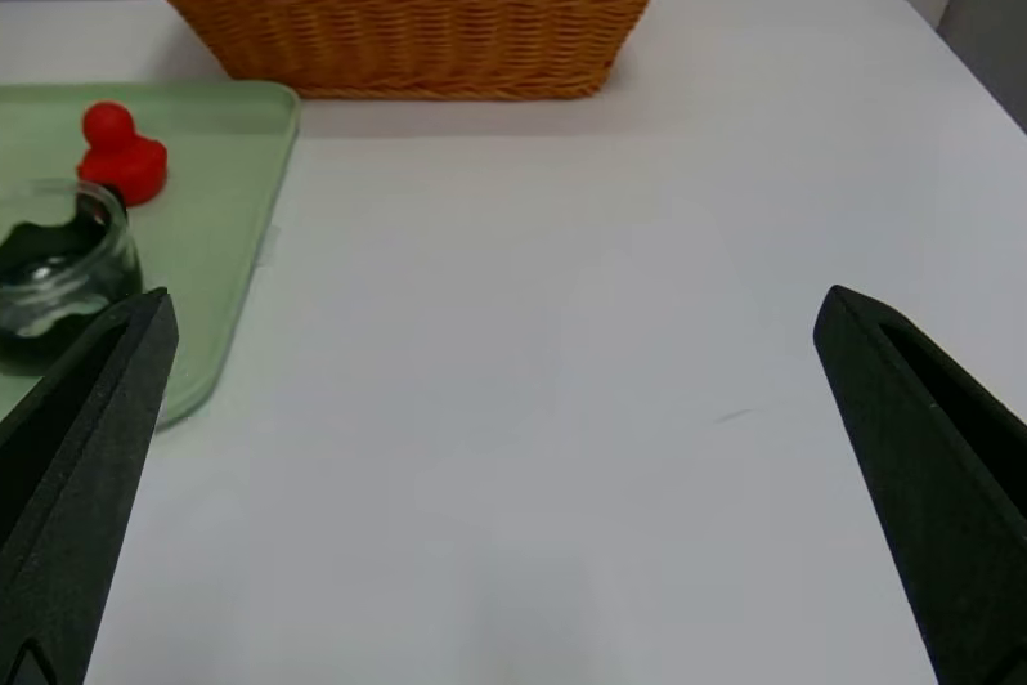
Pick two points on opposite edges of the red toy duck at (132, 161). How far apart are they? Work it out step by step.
Actual size: about 4.5 cm
Edges: (83, 132), (165, 180)
Size in the image = sqrt((165 - 83)^2 + (180 - 132)^2) = 95 px
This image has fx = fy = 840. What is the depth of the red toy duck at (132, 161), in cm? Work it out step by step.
Distance = focal length * actual size / size in the image = 840 * 4.5 / 95 = 39.8 cm
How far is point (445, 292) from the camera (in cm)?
37.2
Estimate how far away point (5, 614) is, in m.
0.07
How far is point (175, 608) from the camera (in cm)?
26.8
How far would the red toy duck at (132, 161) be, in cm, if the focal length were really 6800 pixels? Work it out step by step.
Distance = focal length * actual size / size in the image = 6800 * 4.5 / 95 = 322.1 cm
